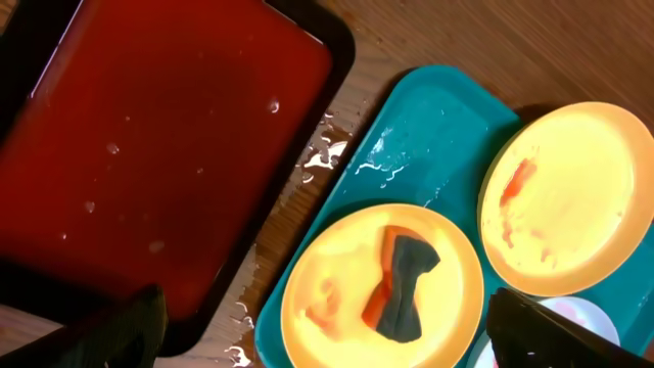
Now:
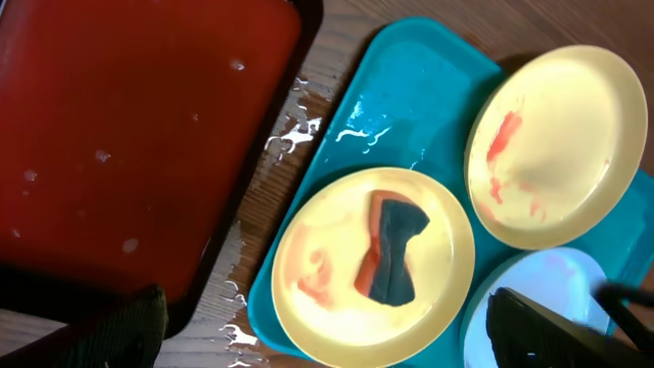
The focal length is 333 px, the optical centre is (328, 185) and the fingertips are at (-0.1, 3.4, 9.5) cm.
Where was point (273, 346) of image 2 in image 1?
out of view
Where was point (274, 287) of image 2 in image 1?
[283, 313]
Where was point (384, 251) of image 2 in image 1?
[395, 286]
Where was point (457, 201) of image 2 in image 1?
[469, 242]
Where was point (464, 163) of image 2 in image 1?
[478, 204]
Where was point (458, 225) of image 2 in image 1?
[468, 266]
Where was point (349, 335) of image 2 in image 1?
[352, 366]
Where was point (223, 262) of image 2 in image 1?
[237, 283]
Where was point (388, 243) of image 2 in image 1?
[400, 278]
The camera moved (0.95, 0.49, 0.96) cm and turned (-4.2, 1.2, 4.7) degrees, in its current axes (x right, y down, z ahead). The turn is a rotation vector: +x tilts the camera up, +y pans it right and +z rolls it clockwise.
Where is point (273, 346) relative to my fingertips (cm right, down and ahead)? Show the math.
Match in image 1: out of view, so can't triangulate
Estimated depth ~ 28.1 cm
Right of the camera = (x - centre x) * depth / focal length = (273 - 328) * 28.1 / 333 = -4.6 cm
Down from the camera = (y - centre y) * depth / focal length = (346 - 185) * 28.1 / 333 = 13.6 cm
From the fingertips = (right, down, depth) - fingertips = (-4.6, 13.6, 28.1) - (-0.1, 3.4, 9.5) = (-4.5, 10.2, 18.6) cm
Is that point where the fingertips would close? no
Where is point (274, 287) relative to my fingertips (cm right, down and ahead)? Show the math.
Match in image 1: (283, 313)
Lens distortion: small
Corrected for the turn = (283, 313) rotated by (4.2, -1.2, -4.7) degrees = (287, 289)
Disparity in x = 287 - 274 = 13 px
Pixels from centre = 287 - 328 = -41 px
Depth = (focal length * move right - pixels from centre * move ahead) / disparity = (333 * 0.95 - (-41) * 0.96) / 13 = (316.35 - (-39.36)) / 13 = 355.71 / 13 = 27.4 cm
Right of the camera = (x - centre x) * depth / focal length = (274 - 328) * 27.4 / 333 = -4.4 cm
Down from the camera = (y - centre y) * depth / focal length = (287 - 185) * 27.4 / 333 = 8.4 cm
From the fingertips = (right, down, depth) - fingertips = (-4.4, 8.4, 27.4) - (-0.1, 3.4, 9.5) = (-4.3, 5.0, 17.9) cm
Is that point where the fingertips would close? no
